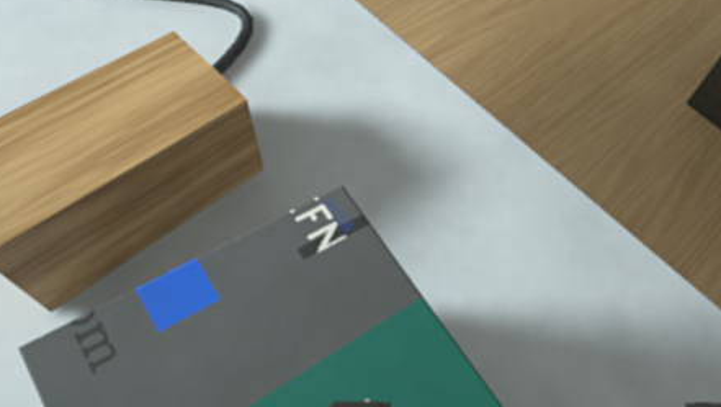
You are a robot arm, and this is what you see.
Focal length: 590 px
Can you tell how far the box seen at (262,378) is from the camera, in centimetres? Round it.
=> 14cm.
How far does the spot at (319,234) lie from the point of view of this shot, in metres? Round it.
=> Estimated at 0.16m.
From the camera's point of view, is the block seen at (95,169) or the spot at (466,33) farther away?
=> That's the spot at (466,33).
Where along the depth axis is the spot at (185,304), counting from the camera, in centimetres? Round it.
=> Somewhere near 15cm.
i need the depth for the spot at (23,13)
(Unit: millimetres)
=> That's 322mm.
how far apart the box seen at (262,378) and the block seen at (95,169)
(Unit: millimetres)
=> It's about 116mm.
